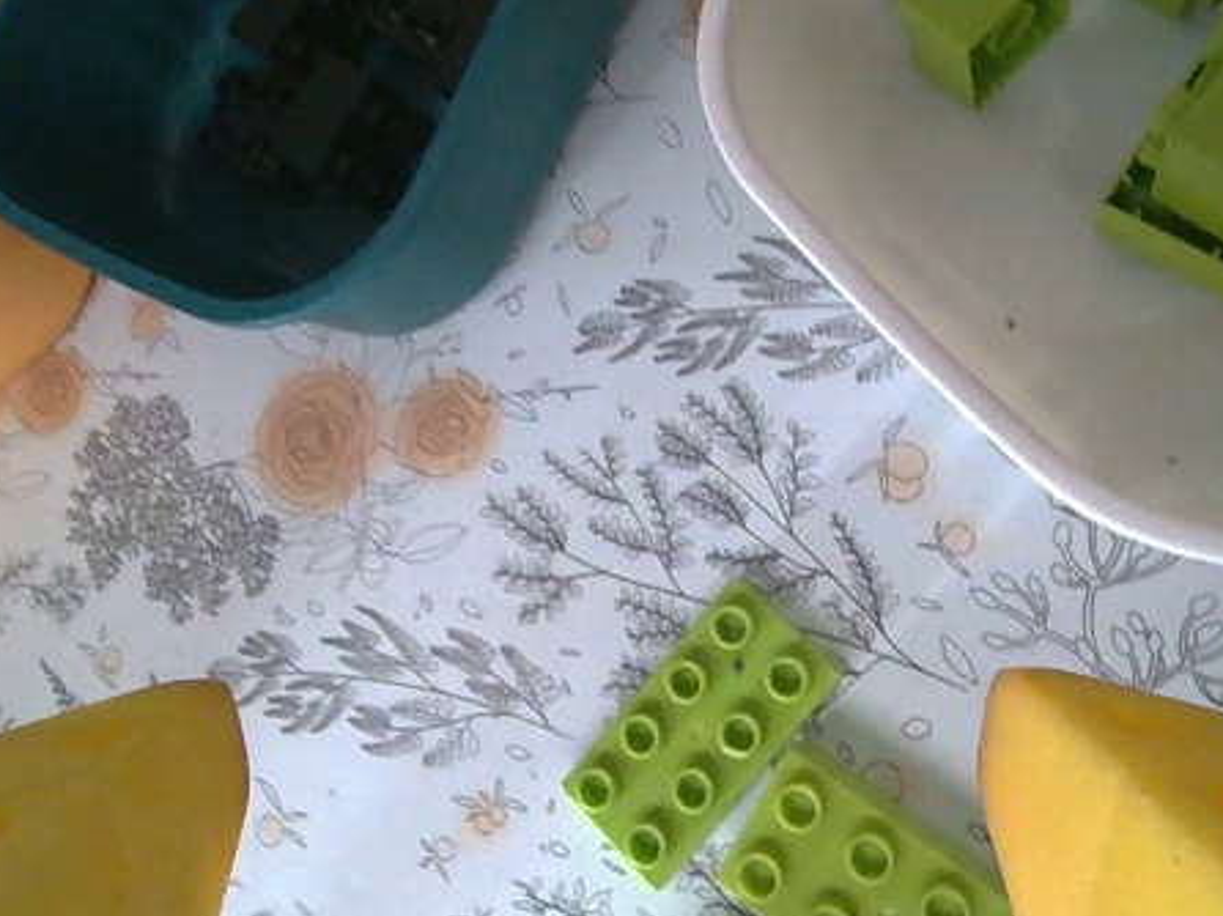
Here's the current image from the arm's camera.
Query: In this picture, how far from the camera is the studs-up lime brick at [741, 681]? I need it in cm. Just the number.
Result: 23.5
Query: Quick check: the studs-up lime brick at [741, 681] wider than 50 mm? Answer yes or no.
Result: no
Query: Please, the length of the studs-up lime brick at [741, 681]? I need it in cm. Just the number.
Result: 6.2
